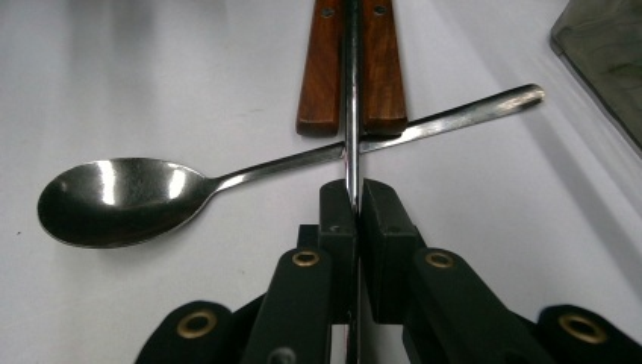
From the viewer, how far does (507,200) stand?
11.4 centimetres

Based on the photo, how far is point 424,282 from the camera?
61 mm

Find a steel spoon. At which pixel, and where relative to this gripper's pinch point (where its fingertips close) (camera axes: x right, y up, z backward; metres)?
(121, 202), offset (-0.076, 0.000, 0.001)

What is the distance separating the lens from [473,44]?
147mm

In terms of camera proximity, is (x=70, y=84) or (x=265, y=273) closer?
(x=265, y=273)

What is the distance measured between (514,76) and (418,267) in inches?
4.48

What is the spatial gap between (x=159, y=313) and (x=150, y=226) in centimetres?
2.8

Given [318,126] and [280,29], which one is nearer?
[318,126]

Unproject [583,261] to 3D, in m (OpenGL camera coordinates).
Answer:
(0.084, -0.025, -0.104)

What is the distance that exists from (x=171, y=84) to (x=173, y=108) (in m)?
0.015

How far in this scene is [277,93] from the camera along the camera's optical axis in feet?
0.465

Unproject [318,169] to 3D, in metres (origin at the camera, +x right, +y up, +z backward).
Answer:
(-0.001, 0.005, -0.125)

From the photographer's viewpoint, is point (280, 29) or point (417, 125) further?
point (280, 29)

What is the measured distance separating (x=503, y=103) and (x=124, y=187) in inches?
5.76

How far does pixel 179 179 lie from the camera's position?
12.0 centimetres

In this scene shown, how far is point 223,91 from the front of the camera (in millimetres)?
144

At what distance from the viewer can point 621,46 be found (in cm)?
11.4

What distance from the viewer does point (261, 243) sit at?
0.113 meters
